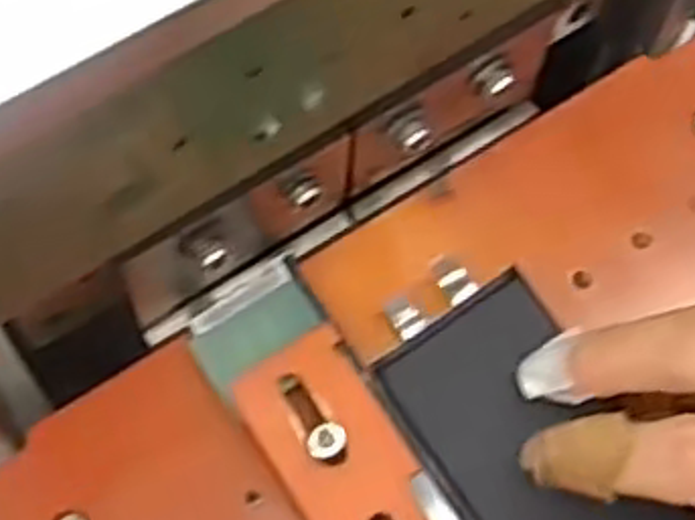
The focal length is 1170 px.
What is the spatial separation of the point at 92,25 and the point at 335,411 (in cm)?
13.0

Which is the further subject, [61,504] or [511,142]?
[511,142]

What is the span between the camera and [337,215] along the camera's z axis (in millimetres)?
304

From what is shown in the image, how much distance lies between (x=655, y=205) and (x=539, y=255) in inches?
1.39

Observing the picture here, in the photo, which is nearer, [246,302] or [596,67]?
[246,302]

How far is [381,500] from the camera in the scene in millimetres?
269

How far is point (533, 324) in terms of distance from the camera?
284mm

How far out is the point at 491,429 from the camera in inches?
10.98

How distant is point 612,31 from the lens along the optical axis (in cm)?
33.0

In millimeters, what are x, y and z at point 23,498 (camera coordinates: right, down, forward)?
(-75, 56, 274)

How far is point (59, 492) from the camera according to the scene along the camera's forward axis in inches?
10.90

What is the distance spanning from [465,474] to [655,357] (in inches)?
2.21

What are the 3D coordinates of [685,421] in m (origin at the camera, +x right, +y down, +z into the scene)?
(0.071, 0.034, 0.245)

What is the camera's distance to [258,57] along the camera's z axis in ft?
0.68

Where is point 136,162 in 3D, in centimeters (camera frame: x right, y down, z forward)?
(-3.7, -1.7, 20.9)

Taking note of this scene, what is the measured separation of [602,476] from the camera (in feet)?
0.83

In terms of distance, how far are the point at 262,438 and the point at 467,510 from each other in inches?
1.99

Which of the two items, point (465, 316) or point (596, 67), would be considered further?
point (596, 67)

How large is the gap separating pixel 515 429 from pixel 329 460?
0.148 feet

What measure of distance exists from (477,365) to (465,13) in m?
0.09

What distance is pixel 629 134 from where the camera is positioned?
1.048 feet
